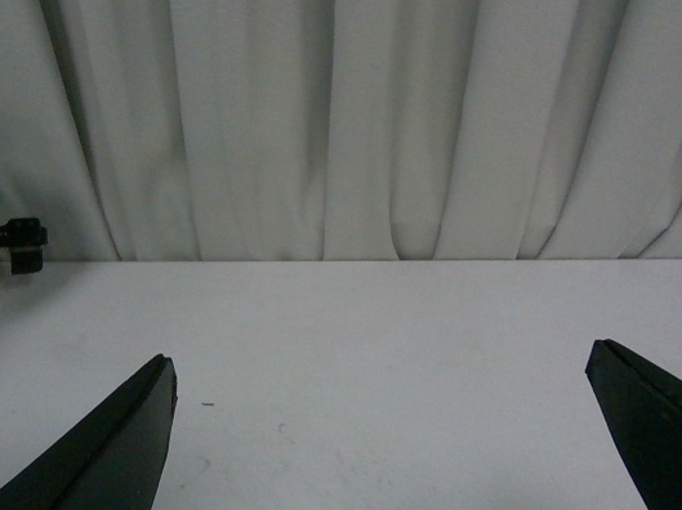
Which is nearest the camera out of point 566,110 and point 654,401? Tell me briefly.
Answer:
Point 654,401 is closer.
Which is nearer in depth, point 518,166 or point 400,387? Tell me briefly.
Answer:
Point 400,387.
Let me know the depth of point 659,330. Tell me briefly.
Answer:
Point 659,330 sits about 20.1 in away.
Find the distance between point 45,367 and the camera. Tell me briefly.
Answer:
Approximately 17.7 in.
